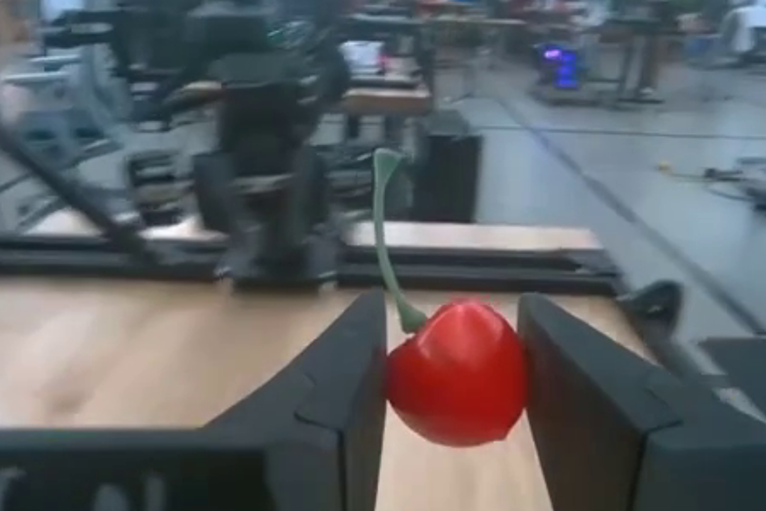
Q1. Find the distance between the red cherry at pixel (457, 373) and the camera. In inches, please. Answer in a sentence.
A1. Seen from the camera, the red cherry at pixel (457, 373) lies at a depth of 3.7 inches.

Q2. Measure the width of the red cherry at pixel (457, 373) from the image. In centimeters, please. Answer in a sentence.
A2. The width across the red cherry at pixel (457, 373) works out to 2.5 centimeters.

